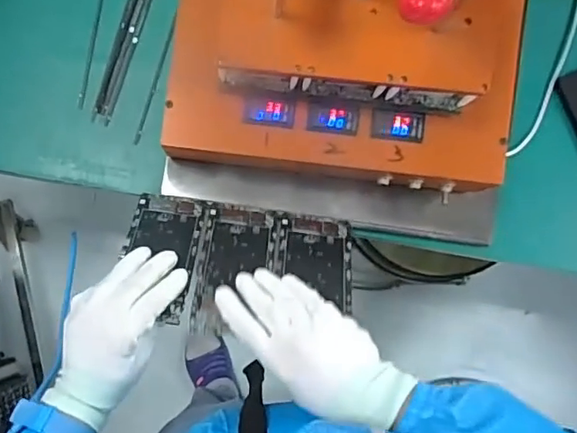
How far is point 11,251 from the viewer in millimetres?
1165

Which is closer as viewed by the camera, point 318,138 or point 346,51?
point 346,51

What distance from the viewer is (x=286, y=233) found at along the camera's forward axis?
1.819ft

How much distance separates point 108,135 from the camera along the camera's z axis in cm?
58.0

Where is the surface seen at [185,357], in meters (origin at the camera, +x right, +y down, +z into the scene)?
(-0.247, 0.334, 1.232)

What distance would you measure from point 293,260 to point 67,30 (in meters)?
0.36

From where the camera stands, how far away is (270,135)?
1.706ft

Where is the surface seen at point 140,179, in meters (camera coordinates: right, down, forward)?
(-0.164, -0.041, 0.571)

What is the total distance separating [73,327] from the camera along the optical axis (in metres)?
0.45

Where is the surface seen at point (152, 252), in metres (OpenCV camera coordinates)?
(-0.132, 0.034, 0.500)

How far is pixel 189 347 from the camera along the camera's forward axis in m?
1.24

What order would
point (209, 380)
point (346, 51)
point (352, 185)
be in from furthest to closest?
point (209, 380) → point (352, 185) → point (346, 51)

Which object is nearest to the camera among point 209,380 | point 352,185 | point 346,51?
point 346,51

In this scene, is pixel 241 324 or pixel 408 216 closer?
pixel 241 324

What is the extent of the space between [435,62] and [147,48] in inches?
12.14

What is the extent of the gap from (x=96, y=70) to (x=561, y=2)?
0.52 m

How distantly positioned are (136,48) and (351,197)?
28.9cm

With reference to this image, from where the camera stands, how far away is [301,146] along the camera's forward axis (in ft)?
1.70

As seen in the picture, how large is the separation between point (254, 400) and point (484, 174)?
29.8 cm

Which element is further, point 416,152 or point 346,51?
point 416,152

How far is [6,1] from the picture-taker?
0.59 m

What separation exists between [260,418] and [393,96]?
1.031ft

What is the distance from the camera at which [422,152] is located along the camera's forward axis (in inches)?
20.91
